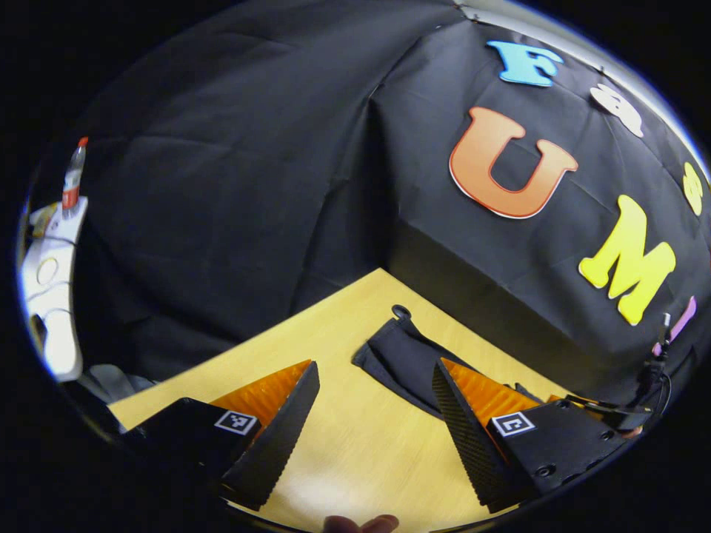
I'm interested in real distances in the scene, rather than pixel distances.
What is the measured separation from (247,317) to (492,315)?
76.0cm

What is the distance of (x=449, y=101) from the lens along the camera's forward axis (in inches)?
18.08

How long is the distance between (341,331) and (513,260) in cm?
44.9

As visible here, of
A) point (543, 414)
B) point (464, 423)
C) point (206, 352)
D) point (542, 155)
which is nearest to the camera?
point (543, 414)

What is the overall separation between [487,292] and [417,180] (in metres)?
0.379

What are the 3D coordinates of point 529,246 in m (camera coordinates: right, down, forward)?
(0.423, -0.058, 0.464)

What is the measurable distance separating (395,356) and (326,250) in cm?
44.8

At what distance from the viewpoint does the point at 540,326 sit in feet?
1.581

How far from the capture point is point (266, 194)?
548mm

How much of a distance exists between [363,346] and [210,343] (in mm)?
586

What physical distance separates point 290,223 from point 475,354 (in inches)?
25.47

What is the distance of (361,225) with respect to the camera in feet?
2.247

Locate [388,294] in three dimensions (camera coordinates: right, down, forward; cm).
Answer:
(8.6, 8.3, 61.6)

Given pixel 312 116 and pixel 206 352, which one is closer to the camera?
pixel 312 116

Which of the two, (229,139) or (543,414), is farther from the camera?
(229,139)

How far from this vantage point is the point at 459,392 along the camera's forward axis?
92 mm

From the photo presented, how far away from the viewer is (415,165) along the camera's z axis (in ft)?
1.799

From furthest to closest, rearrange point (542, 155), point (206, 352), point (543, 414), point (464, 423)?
point (206, 352)
point (542, 155)
point (464, 423)
point (543, 414)

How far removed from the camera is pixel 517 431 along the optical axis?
0.156 feet

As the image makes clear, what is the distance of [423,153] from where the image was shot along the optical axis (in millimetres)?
532

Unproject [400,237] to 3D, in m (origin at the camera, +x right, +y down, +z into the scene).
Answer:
(0.121, -0.089, 0.633)

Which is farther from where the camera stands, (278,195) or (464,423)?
(278,195)

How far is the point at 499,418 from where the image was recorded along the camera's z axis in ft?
0.191
